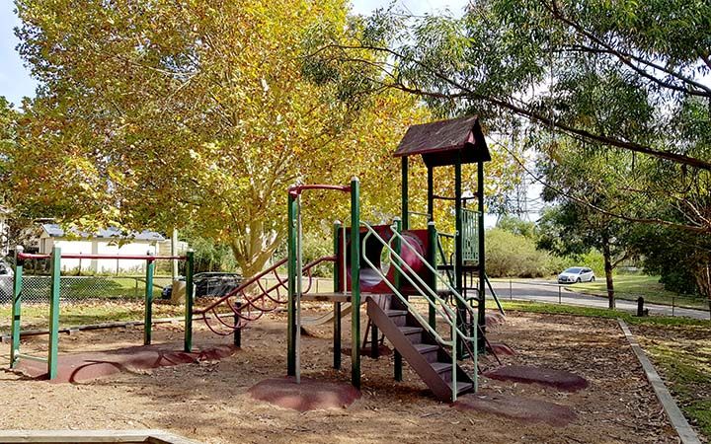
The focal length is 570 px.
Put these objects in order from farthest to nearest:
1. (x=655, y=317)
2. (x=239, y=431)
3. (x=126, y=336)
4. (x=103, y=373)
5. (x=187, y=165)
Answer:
(x=655, y=317), (x=187, y=165), (x=126, y=336), (x=103, y=373), (x=239, y=431)

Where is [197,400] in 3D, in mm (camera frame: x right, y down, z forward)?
(-1698, 1910, 6152)

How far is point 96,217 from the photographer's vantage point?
43.8 feet

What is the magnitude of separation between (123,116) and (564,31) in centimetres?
1099

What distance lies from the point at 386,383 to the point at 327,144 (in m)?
8.50

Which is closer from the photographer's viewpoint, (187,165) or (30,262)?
(187,165)

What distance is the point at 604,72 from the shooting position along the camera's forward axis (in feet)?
32.4

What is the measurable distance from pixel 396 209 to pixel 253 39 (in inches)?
236

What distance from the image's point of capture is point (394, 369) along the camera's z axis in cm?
798

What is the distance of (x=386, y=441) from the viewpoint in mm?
4973

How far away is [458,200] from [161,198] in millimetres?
8835

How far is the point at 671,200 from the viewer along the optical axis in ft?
46.7

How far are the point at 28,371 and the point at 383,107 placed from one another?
36.0 feet

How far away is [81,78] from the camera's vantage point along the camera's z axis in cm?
1516

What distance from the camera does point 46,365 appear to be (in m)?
7.39

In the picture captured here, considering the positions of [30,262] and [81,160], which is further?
[30,262]

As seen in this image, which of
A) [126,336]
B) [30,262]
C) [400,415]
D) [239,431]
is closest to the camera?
[239,431]

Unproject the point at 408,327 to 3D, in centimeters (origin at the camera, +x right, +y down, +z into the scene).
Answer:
(69, 137, 750)

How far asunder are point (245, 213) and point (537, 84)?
348 inches

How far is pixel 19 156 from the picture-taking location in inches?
558

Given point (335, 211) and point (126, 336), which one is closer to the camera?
point (126, 336)

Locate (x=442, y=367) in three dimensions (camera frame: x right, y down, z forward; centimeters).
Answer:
(104, 173, 682)

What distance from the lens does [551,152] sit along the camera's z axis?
1152cm
